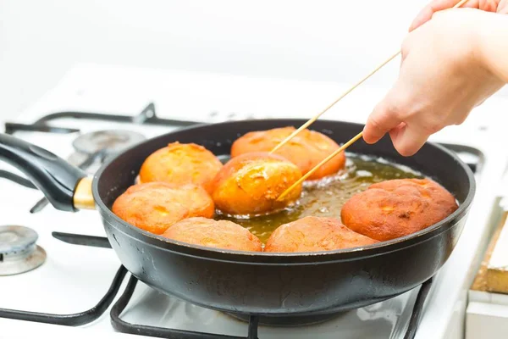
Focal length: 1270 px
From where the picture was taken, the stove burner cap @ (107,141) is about 122.2 centimeters away.
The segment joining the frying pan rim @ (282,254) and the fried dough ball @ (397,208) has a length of 13.2 centimeters.
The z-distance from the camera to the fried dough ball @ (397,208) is 94.2 centimeters.
